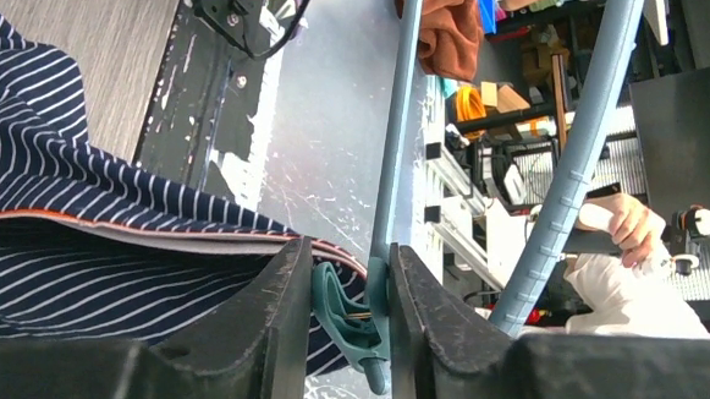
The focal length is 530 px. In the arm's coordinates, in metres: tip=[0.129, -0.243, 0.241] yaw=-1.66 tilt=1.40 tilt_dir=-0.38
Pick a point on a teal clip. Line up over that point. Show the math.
Teal clip: at (358, 333)
Where the gripper would land: (1, 302)
Error right in the picture ≈ 0.004 m
Error up in the picture ≈ -0.022 m
Picture right, in the arm's axes = (cos(yaw), sin(yaw)) = (cos(-1.66), sin(-1.66)) = (-0.089, -0.996)
Picture up, in the arm's axes = (-sin(yaw), cos(yaw)) = (0.996, -0.089)
Move = error right × picture right + error up × picture up = 0.004 × (-0.089, -0.996) + (-0.022) × (0.996, -0.089) = (-0.022, -0.002) m
New position = tip + move = (0.129, -0.243) + (-0.022, -0.002) = (0.107, -0.245) m
Length of the move = √((-0.022)² + (-0.002)²) = 0.022 m
Lined up already (within 0.02 m)? 0.022 ≥ 0.02, so no
